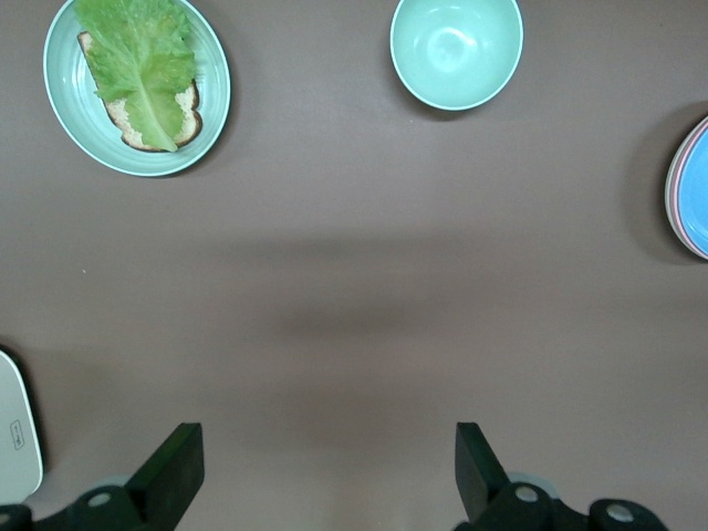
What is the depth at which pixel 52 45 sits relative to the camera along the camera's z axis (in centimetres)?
46.1

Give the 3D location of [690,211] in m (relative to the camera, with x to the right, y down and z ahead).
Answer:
(0.398, -0.070, 0.507)

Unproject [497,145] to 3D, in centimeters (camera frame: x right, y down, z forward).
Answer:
(16.6, -14.8, 50.6)

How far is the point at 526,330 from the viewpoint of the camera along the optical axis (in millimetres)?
562

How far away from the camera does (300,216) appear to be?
523 mm

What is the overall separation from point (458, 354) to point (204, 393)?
34.6 centimetres

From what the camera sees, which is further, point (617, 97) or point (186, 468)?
point (617, 97)

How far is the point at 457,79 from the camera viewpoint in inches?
18.62

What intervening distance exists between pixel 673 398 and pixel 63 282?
32.60 inches

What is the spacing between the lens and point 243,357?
0.57m

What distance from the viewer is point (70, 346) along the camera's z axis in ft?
1.84

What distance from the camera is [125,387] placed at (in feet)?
1.89

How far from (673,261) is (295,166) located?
49.0 cm

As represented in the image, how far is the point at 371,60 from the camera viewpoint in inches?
19.01

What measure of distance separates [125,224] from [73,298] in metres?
0.12

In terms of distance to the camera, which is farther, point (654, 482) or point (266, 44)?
point (654, 482)

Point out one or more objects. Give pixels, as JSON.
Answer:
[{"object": "blue plate", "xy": [695, 188]}]

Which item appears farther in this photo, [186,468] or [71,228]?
[71,228]
